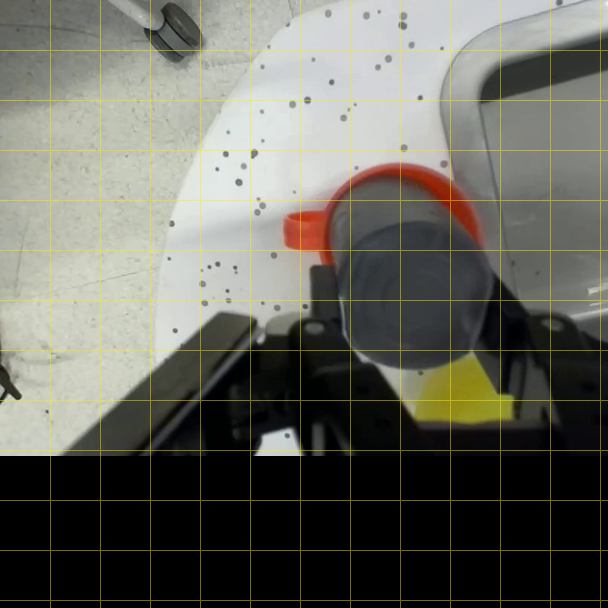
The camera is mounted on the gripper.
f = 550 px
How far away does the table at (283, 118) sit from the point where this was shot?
232mm.

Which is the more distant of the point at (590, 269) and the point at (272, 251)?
The point at (590, 269).

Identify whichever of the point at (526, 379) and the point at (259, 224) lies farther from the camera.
The point at (259, 224).

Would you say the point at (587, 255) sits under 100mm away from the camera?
Nope.

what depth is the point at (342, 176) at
235mm.

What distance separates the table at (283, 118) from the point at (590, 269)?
185mm.

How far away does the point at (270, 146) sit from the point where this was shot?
236mm.

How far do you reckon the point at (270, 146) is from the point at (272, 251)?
47mm.

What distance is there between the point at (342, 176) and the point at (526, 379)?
131mm.

